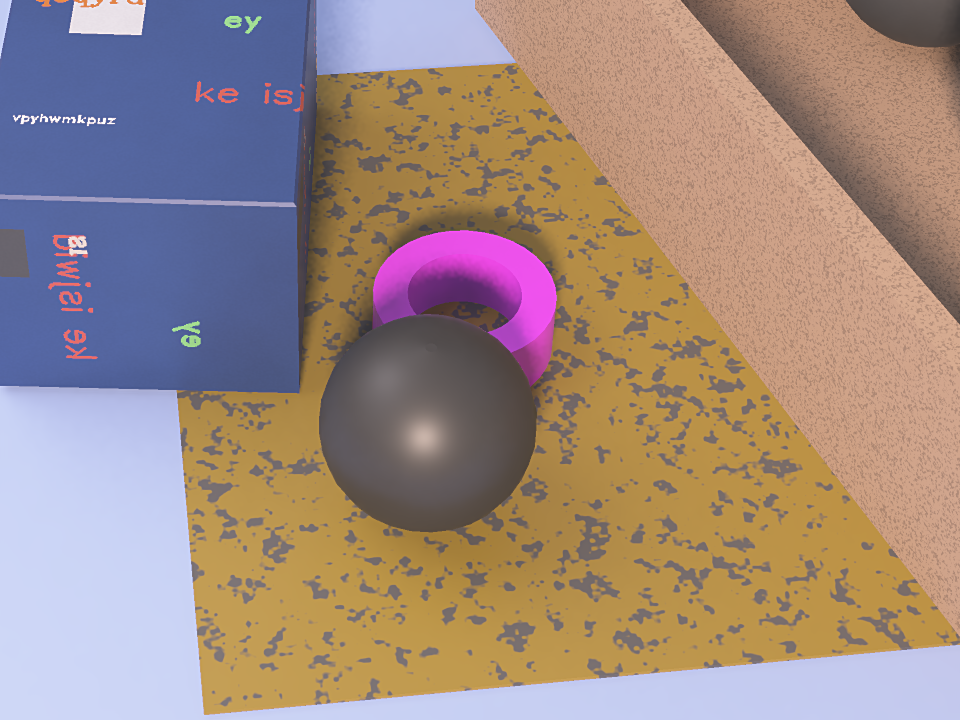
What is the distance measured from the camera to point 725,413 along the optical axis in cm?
69.7

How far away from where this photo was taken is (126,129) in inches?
26.00

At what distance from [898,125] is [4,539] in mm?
308

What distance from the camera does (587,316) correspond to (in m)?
0.721

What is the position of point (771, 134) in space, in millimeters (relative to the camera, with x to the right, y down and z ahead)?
(77, -60, 666)

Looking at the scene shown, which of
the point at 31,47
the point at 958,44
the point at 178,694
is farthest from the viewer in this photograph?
the point at 958,44

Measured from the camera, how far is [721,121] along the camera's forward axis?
2.235 ft

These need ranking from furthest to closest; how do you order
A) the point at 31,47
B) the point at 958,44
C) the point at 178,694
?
the point at 958,44 → the point at 31,47 → the point at 178,694

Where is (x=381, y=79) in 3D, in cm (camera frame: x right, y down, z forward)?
(-3.1, -8.8, 79.0)

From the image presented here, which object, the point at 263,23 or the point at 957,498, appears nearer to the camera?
the point at 957,498

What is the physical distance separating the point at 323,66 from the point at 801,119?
5.97 inches

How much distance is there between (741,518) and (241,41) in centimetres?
18.8

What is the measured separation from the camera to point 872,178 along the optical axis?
0.763 meters

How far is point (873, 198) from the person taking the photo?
75.7cm

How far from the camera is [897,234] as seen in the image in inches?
29.38

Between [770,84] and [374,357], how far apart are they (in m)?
0.216

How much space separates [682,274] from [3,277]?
0.199 m

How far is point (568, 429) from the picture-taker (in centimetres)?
69.1

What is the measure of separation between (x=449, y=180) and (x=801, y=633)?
19.2cm

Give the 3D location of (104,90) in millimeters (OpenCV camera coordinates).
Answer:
(-101, -72, 671)

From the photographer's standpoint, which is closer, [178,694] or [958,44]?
[178,694]

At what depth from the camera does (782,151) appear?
66.1 cm

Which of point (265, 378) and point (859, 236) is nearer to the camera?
point (859, 236)
